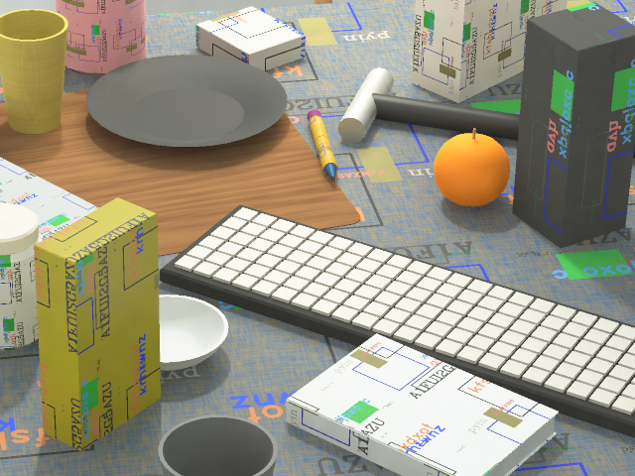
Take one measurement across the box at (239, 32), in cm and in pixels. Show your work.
Actual size ≈ 11.0 cm
Edges: (202, 22), (305, 52)
Size in the image = √((305 - 202)² + (52 - 22)²) = 107 px
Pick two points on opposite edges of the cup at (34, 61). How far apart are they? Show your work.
Actual size ≈ 11.7 cm
Edges: (34, 9), (34, 133)
Size in the image = 133 - 9 = 124 px
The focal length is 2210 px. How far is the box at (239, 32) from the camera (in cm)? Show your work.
Depth = focal length × actual size / size in the image = 2210 × 11.0 / 107 = 227.2 cm
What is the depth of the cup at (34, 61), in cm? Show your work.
Depth = focal length × actual size / size in the image = 2210 × 11.7 / 124 = 208.5 cm
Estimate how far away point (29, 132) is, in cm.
209.2
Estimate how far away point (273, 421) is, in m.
1.702
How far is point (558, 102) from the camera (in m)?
1.880
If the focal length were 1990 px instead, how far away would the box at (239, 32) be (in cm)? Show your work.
Depth = focal length × actual size / size in the image = 1990 × 11.0 / 107 = 204.6 cm
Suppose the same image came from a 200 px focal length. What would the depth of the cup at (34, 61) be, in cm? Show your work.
Depth = focal length × actual size / size in the image = 200 × 11.7 / 124 = 18.9 cm
